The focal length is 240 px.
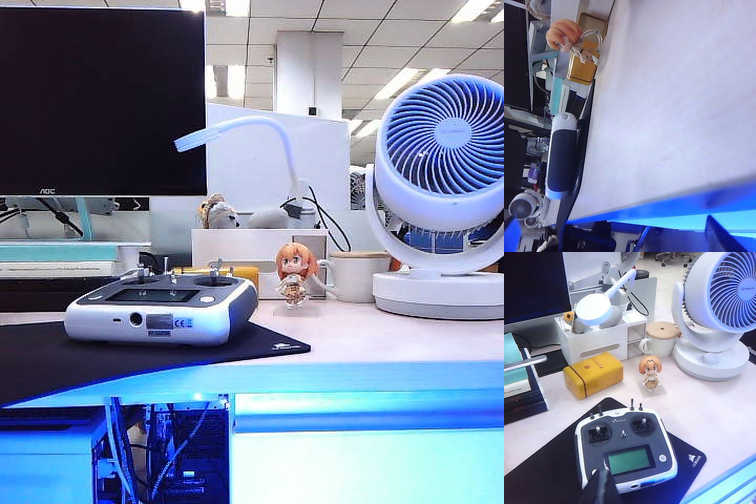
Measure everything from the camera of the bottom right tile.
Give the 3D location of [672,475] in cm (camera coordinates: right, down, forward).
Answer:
(7.2, 16.7, 41.1)

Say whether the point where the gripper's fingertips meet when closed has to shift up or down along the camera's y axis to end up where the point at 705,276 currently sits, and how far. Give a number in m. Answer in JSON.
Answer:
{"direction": "up", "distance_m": 0.253}

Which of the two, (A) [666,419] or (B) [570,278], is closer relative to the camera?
(A) [666,419]

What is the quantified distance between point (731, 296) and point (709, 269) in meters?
0.079

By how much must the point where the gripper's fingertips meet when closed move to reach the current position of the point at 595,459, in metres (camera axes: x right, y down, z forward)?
(-0.048, 0.104, 0.318)

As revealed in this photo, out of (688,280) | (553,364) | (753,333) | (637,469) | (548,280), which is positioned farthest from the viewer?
(753,333)

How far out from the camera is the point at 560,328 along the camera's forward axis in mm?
638

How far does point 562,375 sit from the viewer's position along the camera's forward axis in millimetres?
670

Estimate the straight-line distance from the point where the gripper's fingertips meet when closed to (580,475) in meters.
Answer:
0.339

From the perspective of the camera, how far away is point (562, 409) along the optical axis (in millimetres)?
573

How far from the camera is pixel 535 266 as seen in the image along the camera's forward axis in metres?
0.484

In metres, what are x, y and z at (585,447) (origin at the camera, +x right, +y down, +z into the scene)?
(-0.080, 0.125, 0.429)

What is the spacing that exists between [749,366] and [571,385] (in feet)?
1.704

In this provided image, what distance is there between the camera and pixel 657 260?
459.6cm

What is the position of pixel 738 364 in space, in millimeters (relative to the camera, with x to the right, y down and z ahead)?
(288, -37, 641)

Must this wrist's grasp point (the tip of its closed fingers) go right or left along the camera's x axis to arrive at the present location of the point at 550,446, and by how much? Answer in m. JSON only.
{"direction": "left", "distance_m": 0.152}

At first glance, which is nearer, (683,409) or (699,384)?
(683,409)

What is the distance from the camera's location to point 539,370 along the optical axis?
68.8 cm

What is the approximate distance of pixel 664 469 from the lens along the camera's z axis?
0.410 m

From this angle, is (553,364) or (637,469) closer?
(637,469)

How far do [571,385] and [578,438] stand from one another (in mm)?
183

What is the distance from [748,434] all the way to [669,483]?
219 mm

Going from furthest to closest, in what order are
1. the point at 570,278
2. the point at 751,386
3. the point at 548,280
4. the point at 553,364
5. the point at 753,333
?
the point at 753,333
the point at 570,278
the point at 553,364
the point at 751,386
the point at 548,280

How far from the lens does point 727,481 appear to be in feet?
1.613

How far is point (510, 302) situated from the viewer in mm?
497

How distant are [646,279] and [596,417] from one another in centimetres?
52.9

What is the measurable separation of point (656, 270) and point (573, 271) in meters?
3.726
